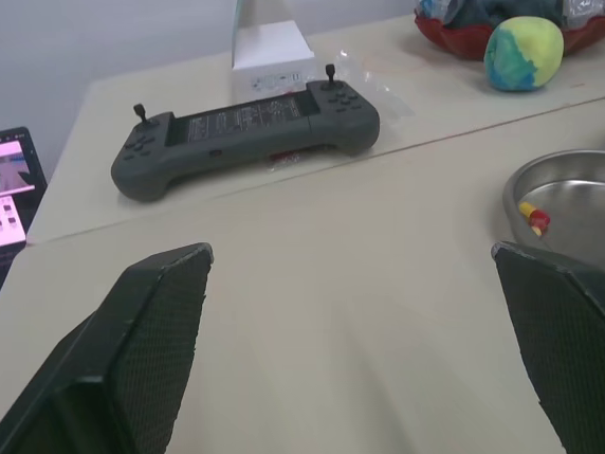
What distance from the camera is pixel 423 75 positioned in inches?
18.62

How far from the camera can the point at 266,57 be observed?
0.406 meters

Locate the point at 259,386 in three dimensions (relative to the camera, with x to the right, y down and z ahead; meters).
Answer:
(-0.020, 0.074, 0.194)

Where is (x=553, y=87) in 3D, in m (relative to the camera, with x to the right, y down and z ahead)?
(0.250, -0.139, 0.399)

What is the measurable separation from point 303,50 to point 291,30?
28mm

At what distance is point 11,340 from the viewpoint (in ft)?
0.804

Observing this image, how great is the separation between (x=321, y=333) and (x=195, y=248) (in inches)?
5.22

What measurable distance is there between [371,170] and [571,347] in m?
0.269

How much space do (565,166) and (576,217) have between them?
4.3cm

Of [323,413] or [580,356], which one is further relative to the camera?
[323,413]

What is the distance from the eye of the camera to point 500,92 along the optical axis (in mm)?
408

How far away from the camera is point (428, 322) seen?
0.207m

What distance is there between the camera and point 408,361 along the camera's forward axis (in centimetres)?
19.2

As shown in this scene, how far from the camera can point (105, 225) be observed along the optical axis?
12.87 inches

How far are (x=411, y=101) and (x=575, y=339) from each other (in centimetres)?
39.0

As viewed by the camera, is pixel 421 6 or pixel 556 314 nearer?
pixel 556 314

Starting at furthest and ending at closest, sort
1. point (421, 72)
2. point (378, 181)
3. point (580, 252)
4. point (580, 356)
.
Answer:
point (421, 72) → point (378, 181) → point (580, 252) → point (580, 356)

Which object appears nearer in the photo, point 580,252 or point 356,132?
point 580,252

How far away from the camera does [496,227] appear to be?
0.833ft

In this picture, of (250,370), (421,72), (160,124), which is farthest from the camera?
(421,72)

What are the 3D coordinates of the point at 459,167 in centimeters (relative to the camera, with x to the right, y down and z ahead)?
(12.1, -4.5, 31.3)

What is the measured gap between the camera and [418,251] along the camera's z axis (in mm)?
248

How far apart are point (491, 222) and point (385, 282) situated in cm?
8.3
